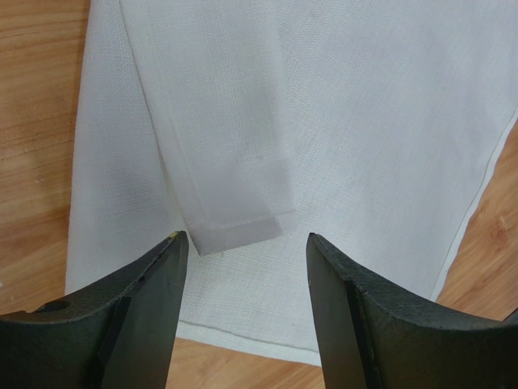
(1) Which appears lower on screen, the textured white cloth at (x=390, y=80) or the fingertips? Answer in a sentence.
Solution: In the photo, the fingertips appear lower than the textured white cloth at (x=390, y=80).
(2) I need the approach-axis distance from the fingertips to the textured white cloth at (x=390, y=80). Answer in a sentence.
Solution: Measured along the approach axis, the fingertips are short of the textured white cloth at (x=390, y=80) by 4.9 inches.
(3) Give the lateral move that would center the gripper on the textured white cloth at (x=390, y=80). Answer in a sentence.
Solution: To line the gripper up with the textured white cloth at (x=390, y=80), it needs to move 3.7 inches right.
